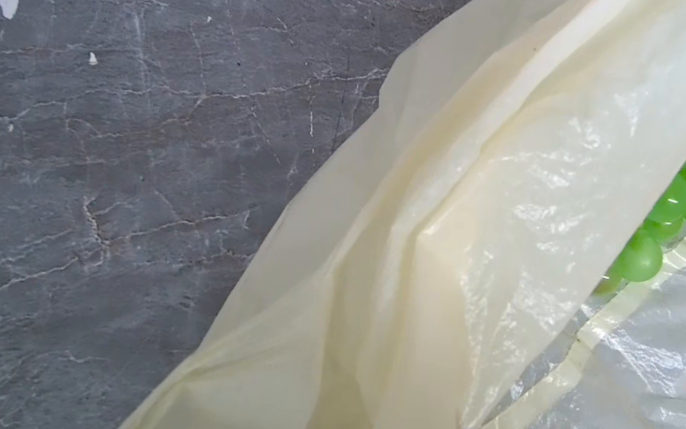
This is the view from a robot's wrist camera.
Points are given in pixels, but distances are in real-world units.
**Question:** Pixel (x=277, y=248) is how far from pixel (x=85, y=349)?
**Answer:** My estimate is 6.1 cm.

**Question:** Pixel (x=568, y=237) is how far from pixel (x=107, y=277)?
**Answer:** My estimate is 14.5 cm.

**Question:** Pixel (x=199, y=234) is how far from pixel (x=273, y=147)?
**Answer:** My estimate is 3.7 cm.

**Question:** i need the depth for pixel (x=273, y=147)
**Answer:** Its depth is about 19.0 cm.

